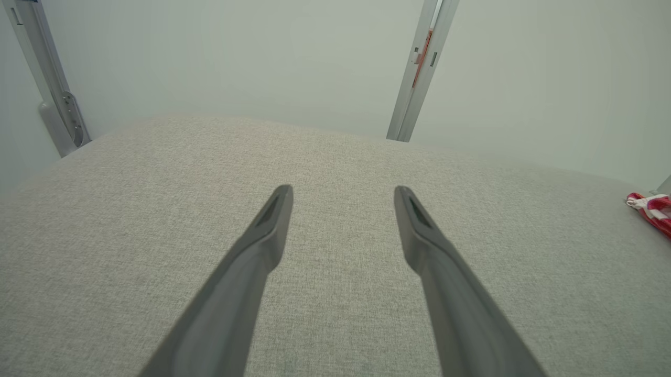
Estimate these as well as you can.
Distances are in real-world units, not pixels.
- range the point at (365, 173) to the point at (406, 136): 0.496 m
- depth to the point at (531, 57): 0.646 m
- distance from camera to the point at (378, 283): 0.210 m
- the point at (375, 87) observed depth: 0.707 m
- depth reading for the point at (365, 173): 0.339 m
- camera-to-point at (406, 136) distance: 0.784 m
